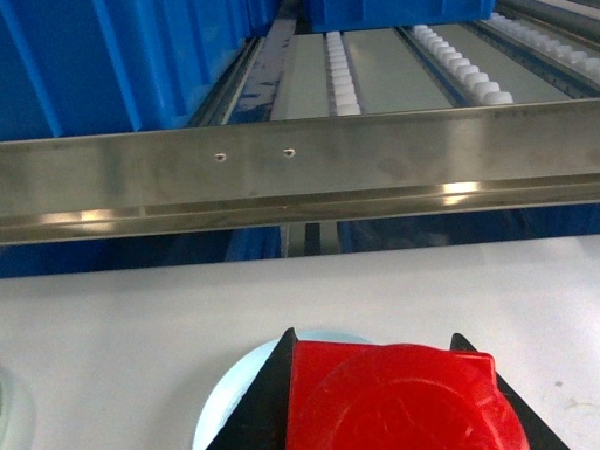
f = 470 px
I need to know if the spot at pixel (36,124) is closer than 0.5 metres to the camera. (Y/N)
Y

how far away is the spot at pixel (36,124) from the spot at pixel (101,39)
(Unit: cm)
9.1 centimetres

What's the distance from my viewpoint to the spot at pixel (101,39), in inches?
13.1 inches

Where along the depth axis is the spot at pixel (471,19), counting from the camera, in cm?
78.9 centimetres

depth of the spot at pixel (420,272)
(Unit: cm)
47.2 centimetres

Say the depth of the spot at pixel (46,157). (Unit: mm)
380 millimetres

